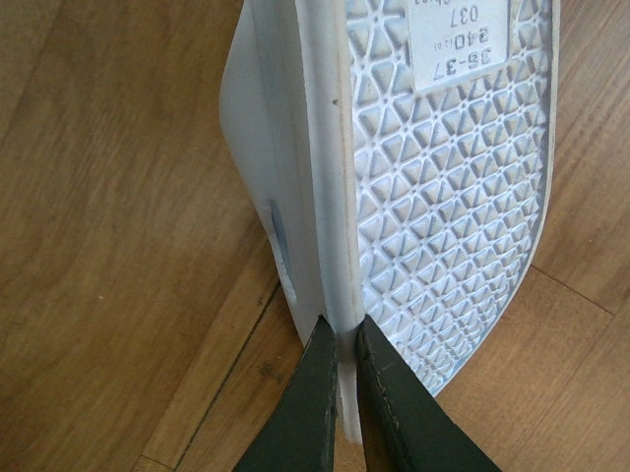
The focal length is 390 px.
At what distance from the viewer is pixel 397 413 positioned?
68 mm

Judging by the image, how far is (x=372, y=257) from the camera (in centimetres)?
11.7

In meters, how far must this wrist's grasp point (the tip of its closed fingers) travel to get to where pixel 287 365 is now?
0.092

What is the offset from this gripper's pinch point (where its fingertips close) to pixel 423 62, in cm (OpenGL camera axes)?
(2.2, 7.2, -0.8)

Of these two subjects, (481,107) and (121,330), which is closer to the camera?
(481,107)

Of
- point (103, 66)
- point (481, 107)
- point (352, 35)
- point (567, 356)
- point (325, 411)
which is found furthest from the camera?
point (567, 356)

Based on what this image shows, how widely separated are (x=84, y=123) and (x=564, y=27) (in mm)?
202

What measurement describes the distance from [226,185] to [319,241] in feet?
0.315

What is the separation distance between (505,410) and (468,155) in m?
0.135

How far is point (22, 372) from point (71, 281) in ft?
0.163

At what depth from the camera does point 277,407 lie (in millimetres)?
67

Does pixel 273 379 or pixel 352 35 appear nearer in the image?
pixel 352 35

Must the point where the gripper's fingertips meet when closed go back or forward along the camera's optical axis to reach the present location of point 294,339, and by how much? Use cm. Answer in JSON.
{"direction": "forward", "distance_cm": 8.0}

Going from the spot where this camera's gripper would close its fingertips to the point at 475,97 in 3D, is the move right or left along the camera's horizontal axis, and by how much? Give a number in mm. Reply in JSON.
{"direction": "right", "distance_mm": 44}

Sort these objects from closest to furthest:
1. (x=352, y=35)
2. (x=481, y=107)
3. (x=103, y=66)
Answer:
(x=352, y=35) < (x=481, y=107) < (x=103, y=66)

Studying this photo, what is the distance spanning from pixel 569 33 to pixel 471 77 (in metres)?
0.076

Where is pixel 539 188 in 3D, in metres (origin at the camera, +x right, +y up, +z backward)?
(0.094, 0.022, -0.164)

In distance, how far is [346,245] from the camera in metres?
0.082

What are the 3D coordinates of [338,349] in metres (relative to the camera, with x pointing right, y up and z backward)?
(0.005, -0.025, -0.092)

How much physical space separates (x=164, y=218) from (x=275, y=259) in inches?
1.98

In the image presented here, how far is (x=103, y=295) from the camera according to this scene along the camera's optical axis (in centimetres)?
17.3

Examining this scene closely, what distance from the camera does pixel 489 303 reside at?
0.168 metres

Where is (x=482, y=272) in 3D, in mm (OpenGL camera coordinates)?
(66, -13, -155)

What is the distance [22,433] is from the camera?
0.181 m

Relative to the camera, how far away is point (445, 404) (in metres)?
0.189

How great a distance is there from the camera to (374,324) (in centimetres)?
9.3
